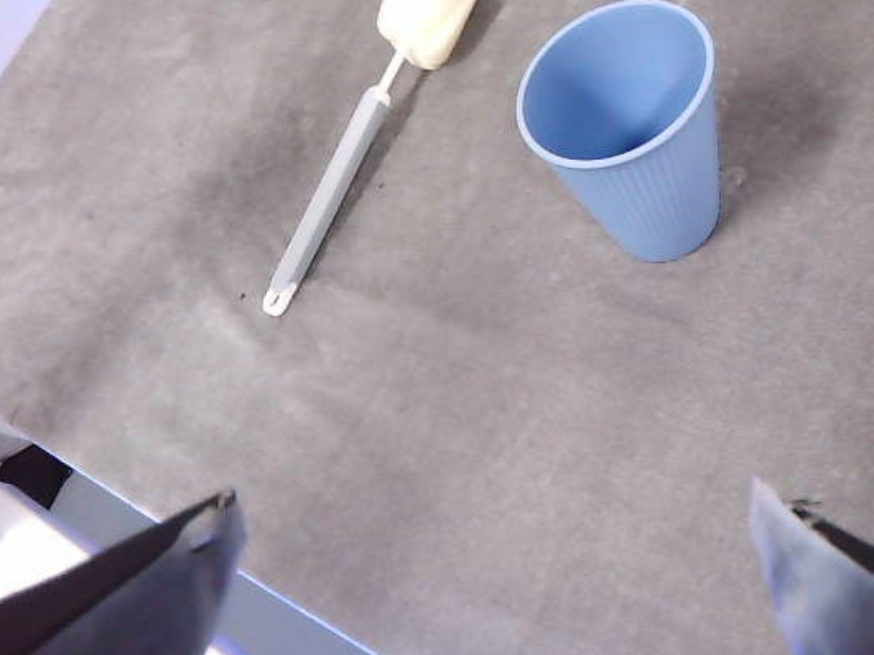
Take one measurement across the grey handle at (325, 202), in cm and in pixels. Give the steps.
Physical span ≈ 16.4 cm
Edges: (270, 313), (381, 90)
Span in the image = √((381 − 270)² + (313 − 90)²) = 249 px
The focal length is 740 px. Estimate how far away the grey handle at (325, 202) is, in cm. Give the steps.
Distance from the camera = focal length × physical span / span in the image = 740 × 16.4 / 249 = 48.7 cm
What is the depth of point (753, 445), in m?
0.336
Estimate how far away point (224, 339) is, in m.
0.492
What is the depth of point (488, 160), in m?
0.456
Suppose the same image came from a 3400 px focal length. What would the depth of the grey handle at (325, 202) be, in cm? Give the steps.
Distance from the camera = focal length × physical span / span in the image = 3400 × 16.4 / 249 = 223.9 cm
